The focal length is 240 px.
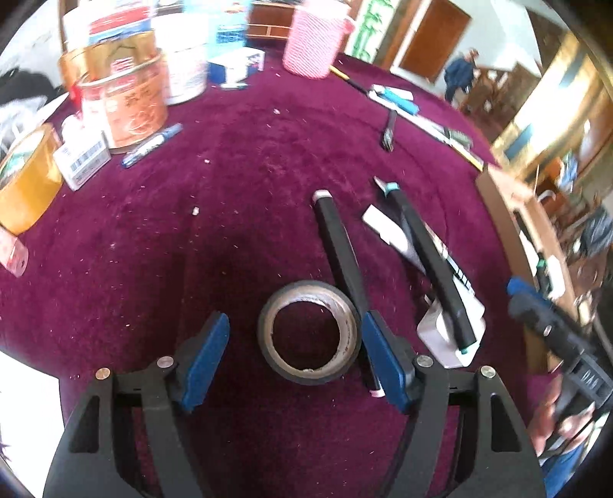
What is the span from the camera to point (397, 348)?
0.259ft

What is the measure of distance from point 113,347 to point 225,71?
31.1cm

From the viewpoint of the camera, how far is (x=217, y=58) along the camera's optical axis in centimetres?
22.6

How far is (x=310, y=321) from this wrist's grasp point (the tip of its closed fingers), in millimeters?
16

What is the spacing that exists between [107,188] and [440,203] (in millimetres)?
332

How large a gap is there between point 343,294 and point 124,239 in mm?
151

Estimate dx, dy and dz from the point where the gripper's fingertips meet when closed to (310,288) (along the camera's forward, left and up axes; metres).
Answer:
(0.001, -0.010, 0.014)

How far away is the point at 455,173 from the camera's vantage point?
271mm

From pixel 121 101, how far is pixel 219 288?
172mm

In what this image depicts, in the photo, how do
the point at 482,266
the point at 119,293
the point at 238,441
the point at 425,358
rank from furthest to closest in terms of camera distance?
1. the point at 482,266
2. the point at 119,293
3. the point at 238,441
4. the point at 425,358

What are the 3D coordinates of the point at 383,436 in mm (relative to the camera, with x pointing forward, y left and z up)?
(112, -59, -122)

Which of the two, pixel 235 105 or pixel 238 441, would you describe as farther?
pixel 235 105

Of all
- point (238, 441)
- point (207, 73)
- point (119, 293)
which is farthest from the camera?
point (207, 73)

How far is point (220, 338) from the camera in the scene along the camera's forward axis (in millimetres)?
104

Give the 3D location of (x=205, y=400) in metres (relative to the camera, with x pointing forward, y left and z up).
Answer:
(0.106, 0.049, -0.083)

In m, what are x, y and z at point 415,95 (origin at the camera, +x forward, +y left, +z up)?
(0.398, -0.276, 0.354)

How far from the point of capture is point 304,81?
0.952 ft

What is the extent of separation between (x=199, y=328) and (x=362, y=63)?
1.851ft

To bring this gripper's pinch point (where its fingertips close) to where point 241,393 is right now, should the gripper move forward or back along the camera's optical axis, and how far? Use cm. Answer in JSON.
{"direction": "back", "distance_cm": 1.8}

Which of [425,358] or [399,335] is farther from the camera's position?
[399,335]

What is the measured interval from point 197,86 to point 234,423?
31.9 cm

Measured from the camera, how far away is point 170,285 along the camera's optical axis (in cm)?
13.1

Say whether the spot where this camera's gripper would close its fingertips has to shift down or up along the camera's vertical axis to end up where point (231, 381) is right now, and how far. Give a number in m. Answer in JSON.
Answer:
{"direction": "down", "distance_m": 0.038}

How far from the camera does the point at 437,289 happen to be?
14.1 centimetres

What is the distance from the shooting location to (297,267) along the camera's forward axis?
0.15 meters

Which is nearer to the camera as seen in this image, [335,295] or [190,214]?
[335,295]

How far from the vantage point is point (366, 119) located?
0.27 meters
